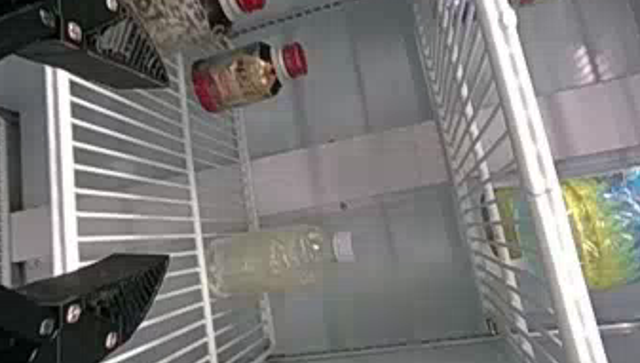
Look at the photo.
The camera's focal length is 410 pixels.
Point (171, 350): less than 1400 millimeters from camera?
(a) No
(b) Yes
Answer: b
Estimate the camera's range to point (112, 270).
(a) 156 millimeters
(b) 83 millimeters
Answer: a
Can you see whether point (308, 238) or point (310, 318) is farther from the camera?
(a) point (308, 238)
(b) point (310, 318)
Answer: b
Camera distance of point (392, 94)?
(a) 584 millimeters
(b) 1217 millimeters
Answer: a
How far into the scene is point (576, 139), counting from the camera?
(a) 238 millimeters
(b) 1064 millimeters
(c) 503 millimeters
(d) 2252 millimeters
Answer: c
